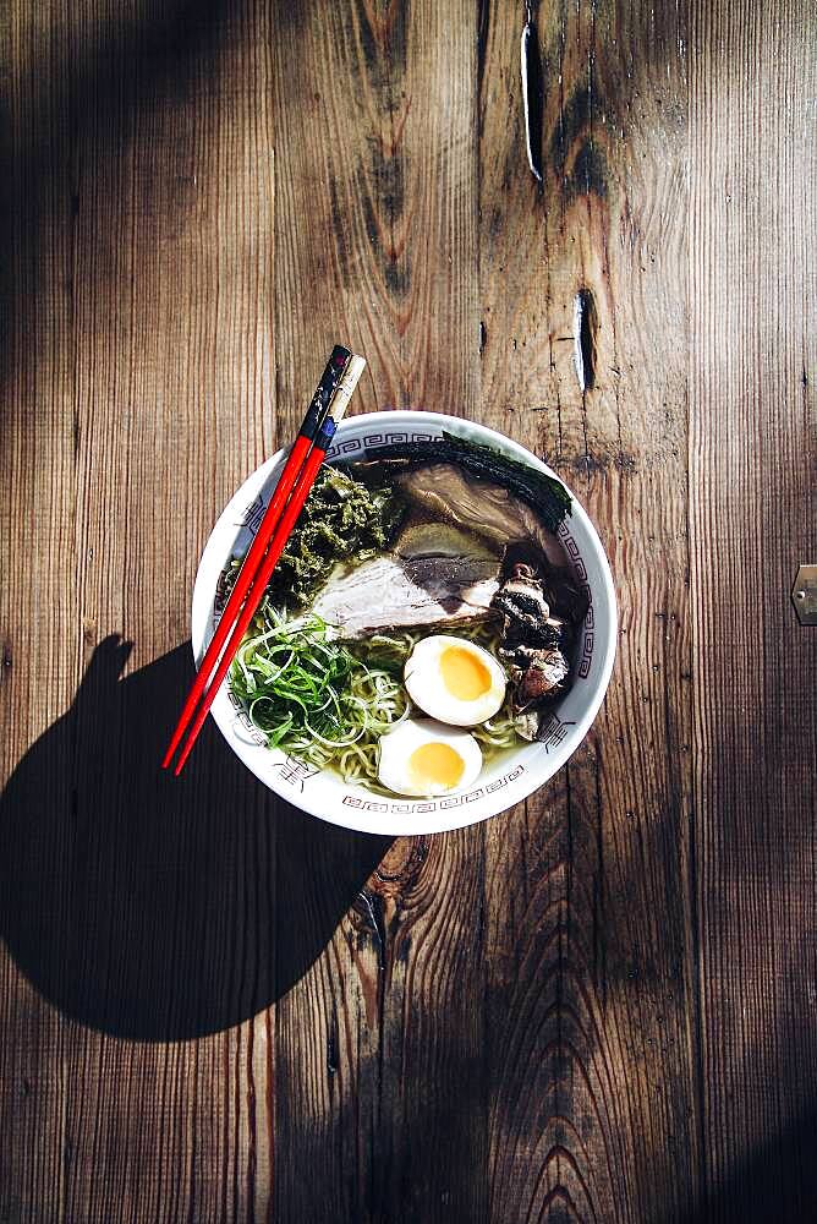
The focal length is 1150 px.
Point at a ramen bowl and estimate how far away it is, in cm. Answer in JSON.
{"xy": [497, 771], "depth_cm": 57.4}
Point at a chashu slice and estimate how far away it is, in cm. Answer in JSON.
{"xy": [412, 591], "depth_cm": 61.7}
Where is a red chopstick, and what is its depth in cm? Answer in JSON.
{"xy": [264, 567], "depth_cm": 55.9}
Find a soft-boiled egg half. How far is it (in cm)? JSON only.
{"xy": [428, 758], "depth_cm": 59.4}
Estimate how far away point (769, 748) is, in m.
0.67
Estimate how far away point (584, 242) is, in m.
0.68
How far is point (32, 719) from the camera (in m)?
0.68
